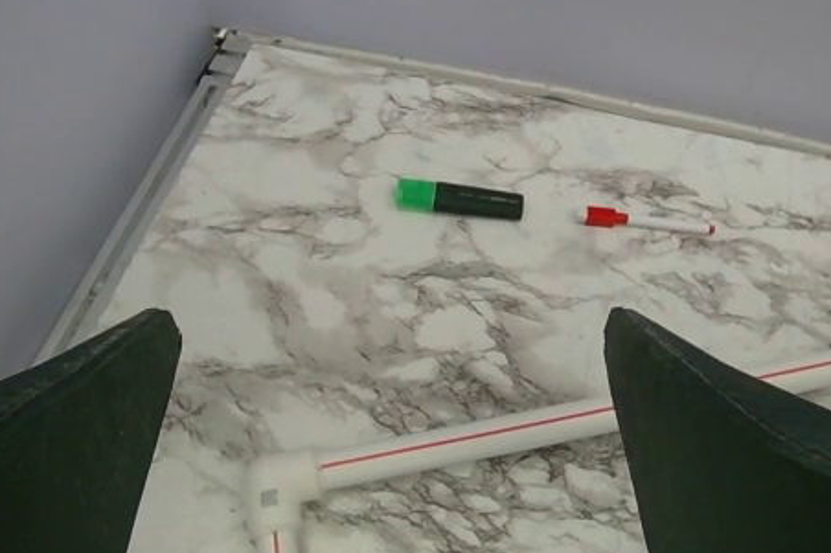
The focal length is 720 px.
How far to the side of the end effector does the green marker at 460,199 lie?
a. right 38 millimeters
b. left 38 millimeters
a.
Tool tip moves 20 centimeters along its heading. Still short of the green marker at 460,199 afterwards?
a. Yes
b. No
a.
